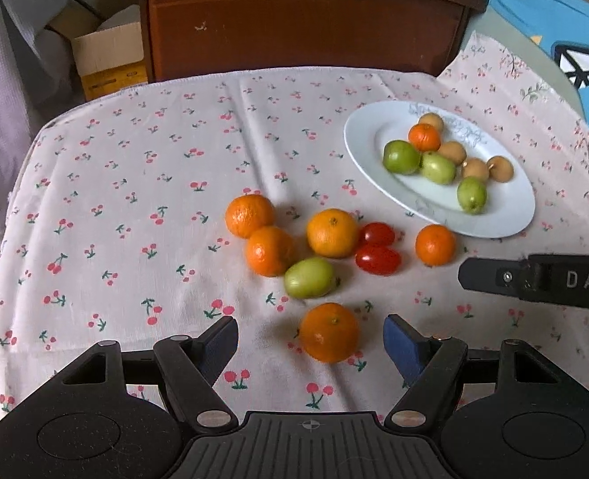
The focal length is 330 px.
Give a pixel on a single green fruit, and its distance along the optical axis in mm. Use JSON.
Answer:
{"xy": [310, 277], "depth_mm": 187}

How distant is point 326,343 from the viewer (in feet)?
0.52

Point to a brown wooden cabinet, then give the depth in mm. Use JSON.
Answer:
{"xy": [294, 18], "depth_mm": 341}

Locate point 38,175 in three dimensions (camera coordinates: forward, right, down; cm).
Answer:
(24.8, -25.0, -6.2)

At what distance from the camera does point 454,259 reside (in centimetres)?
22.3

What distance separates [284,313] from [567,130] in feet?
1.22

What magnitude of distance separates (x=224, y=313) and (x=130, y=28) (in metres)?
0.46

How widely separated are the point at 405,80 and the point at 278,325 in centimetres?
39.0

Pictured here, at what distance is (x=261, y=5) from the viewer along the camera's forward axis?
318 mm

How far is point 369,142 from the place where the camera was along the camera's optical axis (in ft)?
0.96

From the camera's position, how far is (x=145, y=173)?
258 millimetres

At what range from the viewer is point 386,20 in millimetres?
361

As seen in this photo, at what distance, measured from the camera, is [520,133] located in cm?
33.8

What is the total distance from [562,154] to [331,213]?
12.28 inches

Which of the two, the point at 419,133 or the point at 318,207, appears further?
the point at 419,133

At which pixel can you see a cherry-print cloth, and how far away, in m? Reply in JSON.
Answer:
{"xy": [134, 183], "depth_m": 0.249}

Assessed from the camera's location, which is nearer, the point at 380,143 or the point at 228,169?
the point at 228,169

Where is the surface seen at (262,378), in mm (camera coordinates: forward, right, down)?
(165, -18, 73)

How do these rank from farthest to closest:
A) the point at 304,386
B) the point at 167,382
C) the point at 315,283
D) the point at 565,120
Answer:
1. the point at 565,120
2. the point at 315,283
3. the point at 304,386
4. the point at 167,382

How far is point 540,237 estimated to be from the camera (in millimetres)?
246
